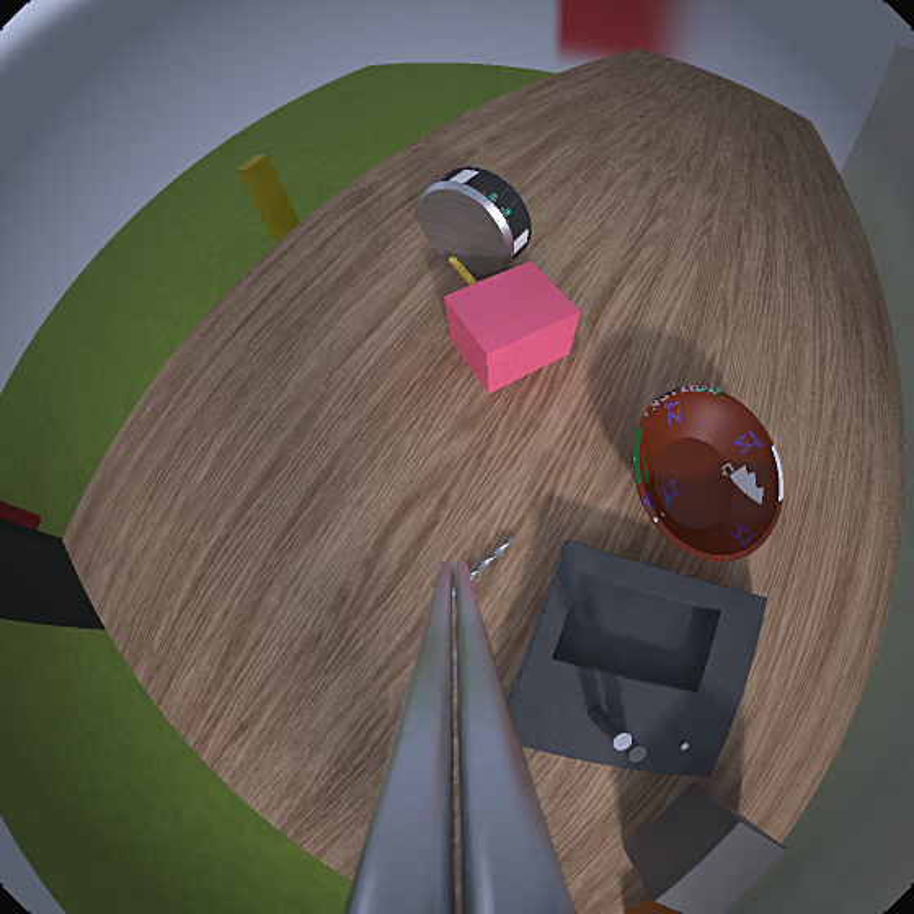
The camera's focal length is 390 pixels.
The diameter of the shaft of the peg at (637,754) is 0.3 in.
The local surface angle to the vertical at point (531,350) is 0 degrees.
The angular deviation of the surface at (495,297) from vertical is 90 degrees.
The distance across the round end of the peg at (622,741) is 0.3 in.
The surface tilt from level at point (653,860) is 90 degrees.
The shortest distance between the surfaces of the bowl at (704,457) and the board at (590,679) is 0.5 in.
